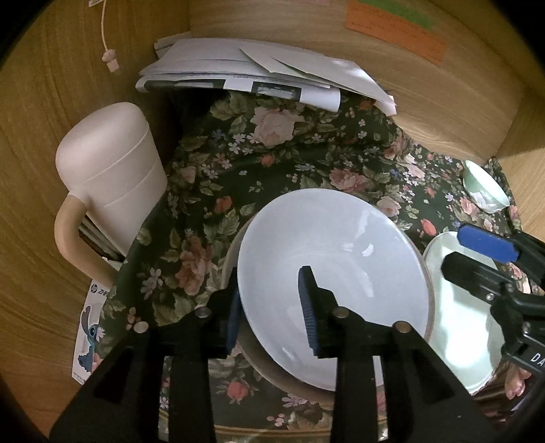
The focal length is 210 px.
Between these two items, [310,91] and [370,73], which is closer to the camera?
[310,91]

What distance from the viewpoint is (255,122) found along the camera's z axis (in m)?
0.22

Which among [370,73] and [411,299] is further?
[370,73]

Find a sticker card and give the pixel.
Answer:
(90, 327)

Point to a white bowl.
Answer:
(334,290)

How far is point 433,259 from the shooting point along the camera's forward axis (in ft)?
0.53

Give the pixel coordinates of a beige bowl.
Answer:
(259, 370)

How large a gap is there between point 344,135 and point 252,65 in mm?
150

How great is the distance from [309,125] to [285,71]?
98 millimetres

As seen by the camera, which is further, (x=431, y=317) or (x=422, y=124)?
(x=422, y=124)

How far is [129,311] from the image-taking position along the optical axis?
0.11 metres

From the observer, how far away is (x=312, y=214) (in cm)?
15.4

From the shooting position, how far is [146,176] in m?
0.13

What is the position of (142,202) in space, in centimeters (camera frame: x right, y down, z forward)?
(-9.3, -1.3, 12.9)

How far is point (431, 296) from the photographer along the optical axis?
115 millimetres

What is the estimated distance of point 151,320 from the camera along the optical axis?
0.453 ft

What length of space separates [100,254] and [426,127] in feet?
1.89

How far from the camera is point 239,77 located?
15.6 centimetres

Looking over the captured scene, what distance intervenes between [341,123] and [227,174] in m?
0.16

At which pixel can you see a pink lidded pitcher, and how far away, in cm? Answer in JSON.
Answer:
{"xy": [109, 184], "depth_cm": 10.0}

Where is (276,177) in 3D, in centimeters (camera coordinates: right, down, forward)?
(0.6, -5.1, 24.8)
